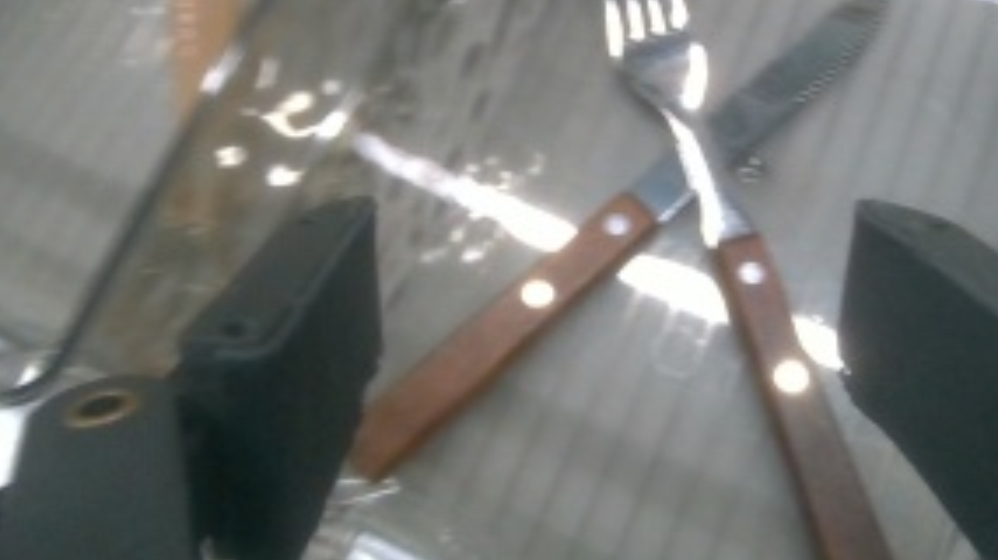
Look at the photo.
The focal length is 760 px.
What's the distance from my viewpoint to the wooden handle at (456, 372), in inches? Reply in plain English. Along the camera's viewing axis, the wooden handle at (456, 372) is 7.7 inches out.
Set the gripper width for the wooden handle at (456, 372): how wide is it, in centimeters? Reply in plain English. The span of the wooden handle at (456, 372) from edge to edge is 1.5 centimeters.
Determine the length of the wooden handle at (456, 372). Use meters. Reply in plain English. The length of the wooden handle at (456, 372) is about 0.100 meters.
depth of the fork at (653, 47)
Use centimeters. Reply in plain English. The range from the camera to the fork at (653, 47) is 22.7 centimeters.
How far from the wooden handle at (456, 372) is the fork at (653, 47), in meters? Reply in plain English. Between the fork at (653, 47) and the wooden handle at (456, 372), the distance is 0.110 meters.
